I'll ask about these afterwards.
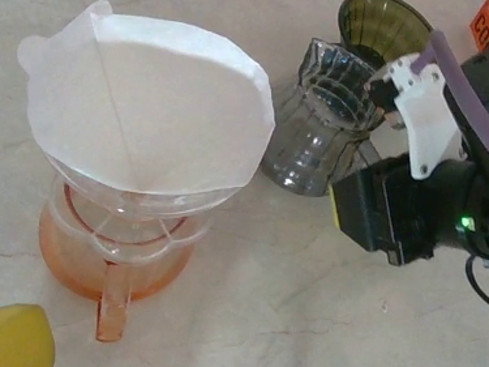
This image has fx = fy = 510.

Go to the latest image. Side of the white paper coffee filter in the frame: left.
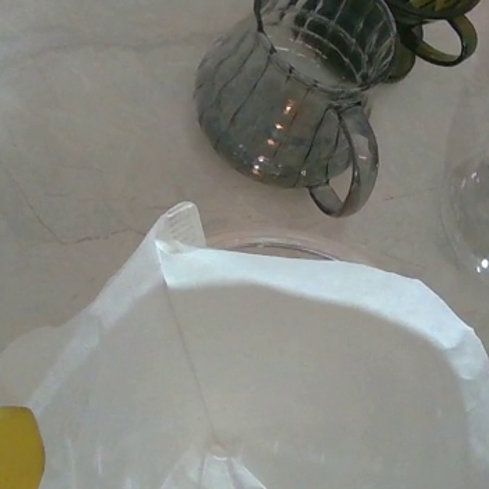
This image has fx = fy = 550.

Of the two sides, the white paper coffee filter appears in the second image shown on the right.
